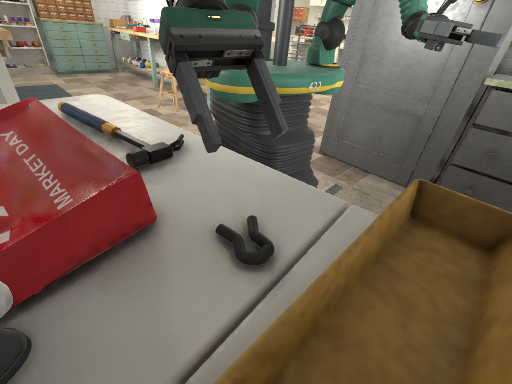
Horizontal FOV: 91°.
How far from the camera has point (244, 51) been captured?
0.309 m

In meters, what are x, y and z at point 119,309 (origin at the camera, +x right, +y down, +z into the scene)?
(-0.133, 0.114, 0.247)

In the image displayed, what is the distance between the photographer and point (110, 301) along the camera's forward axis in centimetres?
25.3

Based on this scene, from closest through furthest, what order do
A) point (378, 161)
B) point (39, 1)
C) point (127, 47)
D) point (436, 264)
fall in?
1. point (436, 264)
2. point (378, 161)
3. point (39, 1)
4. point (127, 47)

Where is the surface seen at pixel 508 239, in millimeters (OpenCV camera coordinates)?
(329, 62, 331)

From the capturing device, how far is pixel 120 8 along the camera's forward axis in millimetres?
4993

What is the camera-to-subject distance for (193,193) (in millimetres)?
423

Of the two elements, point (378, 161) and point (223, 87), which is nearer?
point (223, 87)

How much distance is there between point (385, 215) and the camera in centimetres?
30.5

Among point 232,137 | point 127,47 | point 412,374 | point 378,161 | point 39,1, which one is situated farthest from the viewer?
point 127,47

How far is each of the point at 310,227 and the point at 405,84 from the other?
6.198 feet

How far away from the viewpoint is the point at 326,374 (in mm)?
209

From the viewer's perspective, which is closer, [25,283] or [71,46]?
[25,283]

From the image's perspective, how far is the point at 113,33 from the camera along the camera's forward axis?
4784 millimetres

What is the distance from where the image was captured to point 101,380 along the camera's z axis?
19.8cm

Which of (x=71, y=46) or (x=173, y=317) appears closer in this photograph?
(x=173, y=317)

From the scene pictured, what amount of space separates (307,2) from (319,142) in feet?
17.984

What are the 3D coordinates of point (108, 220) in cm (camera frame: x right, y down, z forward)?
(-16.7, 3.2, 28.7)

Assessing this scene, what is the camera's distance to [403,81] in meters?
1.783

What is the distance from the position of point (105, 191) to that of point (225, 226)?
147 millimetres

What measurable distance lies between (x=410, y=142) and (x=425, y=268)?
1.882 meters

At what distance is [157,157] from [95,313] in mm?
311

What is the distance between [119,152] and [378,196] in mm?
1814
